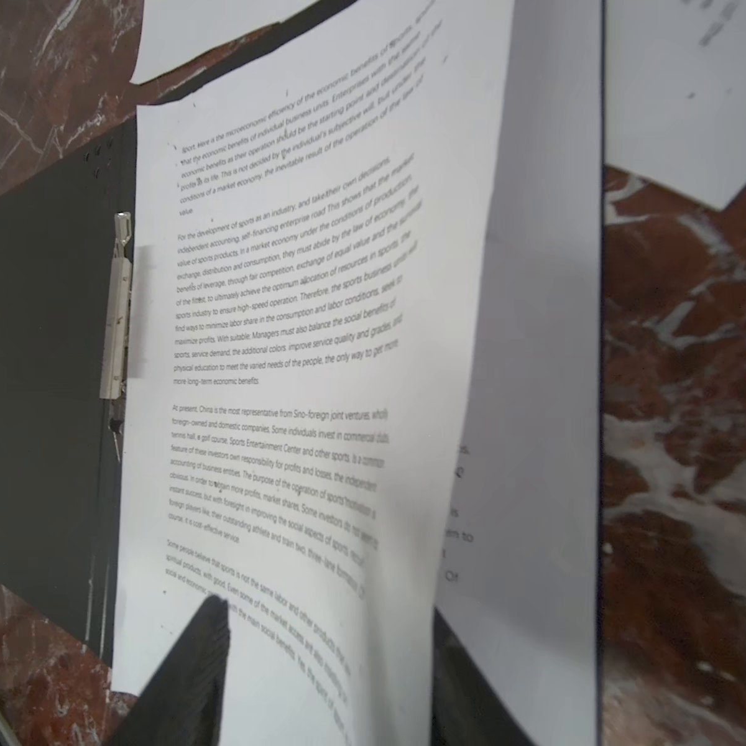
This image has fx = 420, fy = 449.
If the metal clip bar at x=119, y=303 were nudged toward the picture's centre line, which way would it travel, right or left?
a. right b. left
a

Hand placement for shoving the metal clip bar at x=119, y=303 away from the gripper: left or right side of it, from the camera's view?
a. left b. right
b

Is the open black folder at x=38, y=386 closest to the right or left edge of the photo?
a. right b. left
b

